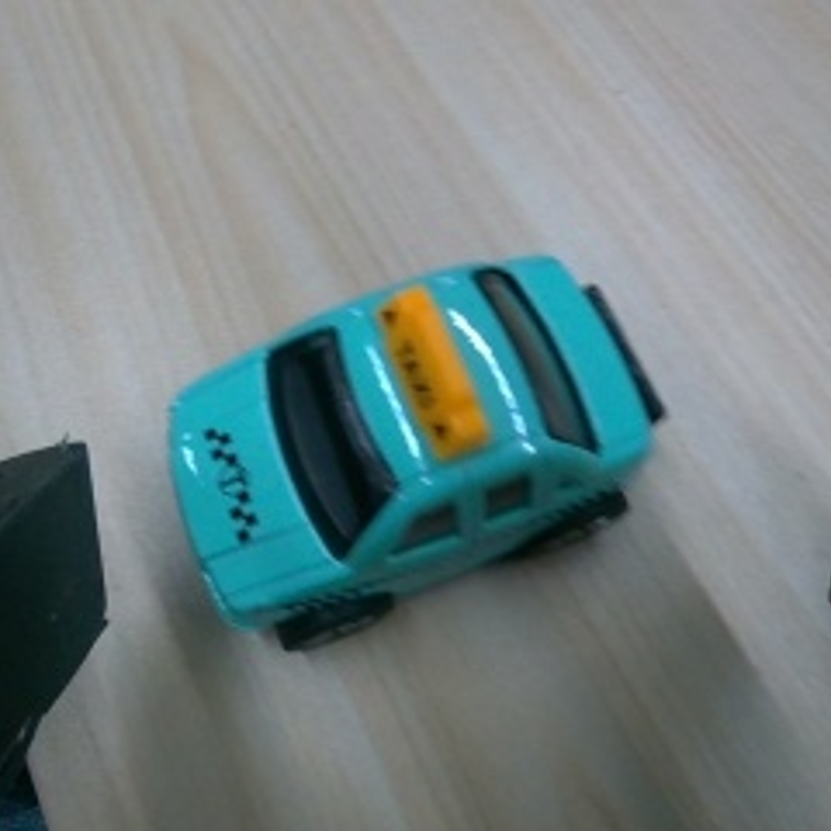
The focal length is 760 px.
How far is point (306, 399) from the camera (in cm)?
9.7
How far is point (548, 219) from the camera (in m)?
0.14
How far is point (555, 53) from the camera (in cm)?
15.3
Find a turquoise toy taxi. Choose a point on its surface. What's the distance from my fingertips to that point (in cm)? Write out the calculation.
Where the fingertips would meet: pixel (456, 458), depth ≈ 11.2 cm
Turquoise toy taxi: pixel (420, 441), depth ≈ 9.2 cm
Forward = object depth - fingertip depth = 9.2 - 11.2 = -2.0 cm
Right of the fingertips ≈ -0.6 cm
Down from the fingertips ≈ -0.3 cm
Straight-line distance = sqrt(forward^2 + right^2 + down^2) = sqrt((-2.0)^2 + (-0.6)^2 + (-0.3)^2) = 2.1 cm
